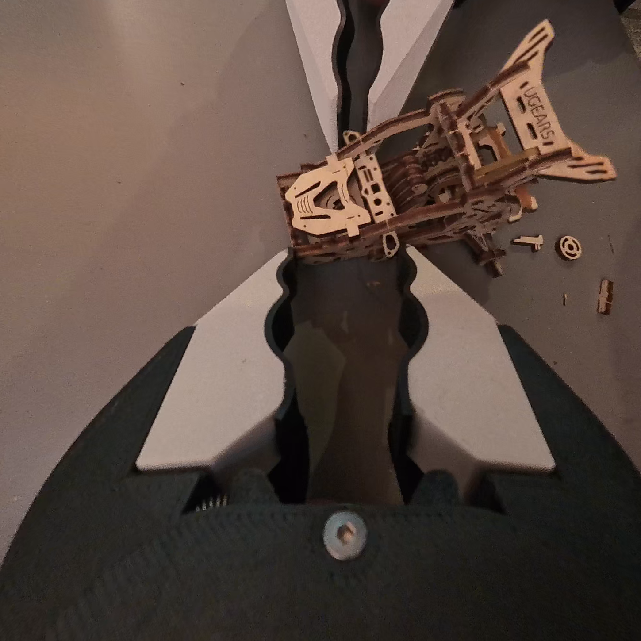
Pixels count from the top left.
What's the distance to the point at (598, 201) from the camera position?
A) 356 mm B) 185 mm
Answer: B
Roughly how far is the point at (72, 113) from the point at (513, 408) in the actual scene?
A) 514 mm B) 317 mm C) 196 mm D) 834 mm
Answer: C
Who is nearer to the camera, the point at (216, 458) or the point at (121, 1)?
A) the point at (216, 458) B) the point at (121, 1)
Answer: A
If you measured from the camera, would the point at (170, 247) or the point at (265, 381) be closer?
A) the point at (170, 247) B) the point at (265, 381)
Answer: B
